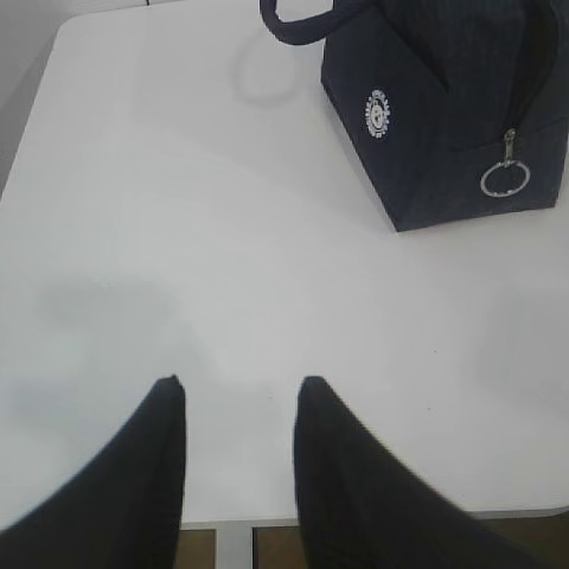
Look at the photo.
<question>What is the fingertip distance to the bag at (453, 107) in m? Answer in a sentence.</question>
<answer>It's 0.293m.</answer>
